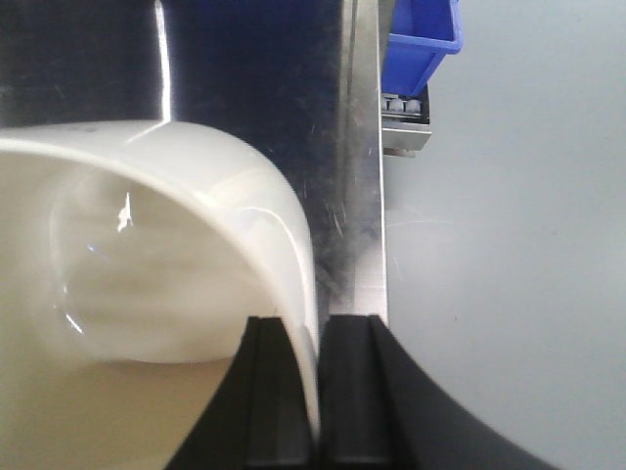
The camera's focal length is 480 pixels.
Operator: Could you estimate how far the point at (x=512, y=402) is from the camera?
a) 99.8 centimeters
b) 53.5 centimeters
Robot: a) 99.8 centimeters
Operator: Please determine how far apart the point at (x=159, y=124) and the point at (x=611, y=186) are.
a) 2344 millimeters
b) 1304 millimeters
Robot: b) 1304 millimeters
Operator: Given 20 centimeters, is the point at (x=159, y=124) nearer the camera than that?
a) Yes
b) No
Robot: a) Yes
